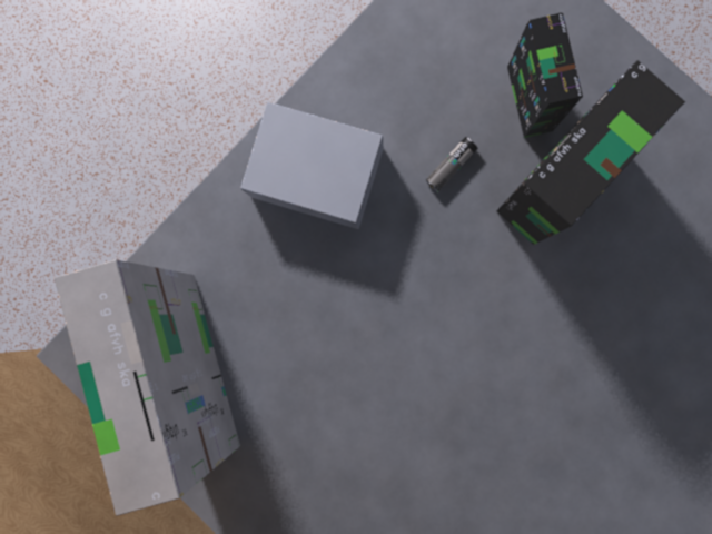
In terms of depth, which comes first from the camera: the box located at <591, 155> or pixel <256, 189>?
box located at <591, 155>
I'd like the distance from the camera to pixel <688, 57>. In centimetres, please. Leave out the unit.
170.8
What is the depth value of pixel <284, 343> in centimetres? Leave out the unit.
103.0
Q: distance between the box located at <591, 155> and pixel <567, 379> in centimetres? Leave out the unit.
31.6
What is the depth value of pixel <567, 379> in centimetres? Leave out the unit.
101.3
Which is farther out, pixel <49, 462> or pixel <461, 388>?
pixel <461, 388>
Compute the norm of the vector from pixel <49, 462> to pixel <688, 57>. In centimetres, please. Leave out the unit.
142.6
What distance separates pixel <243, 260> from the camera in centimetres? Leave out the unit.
103.8
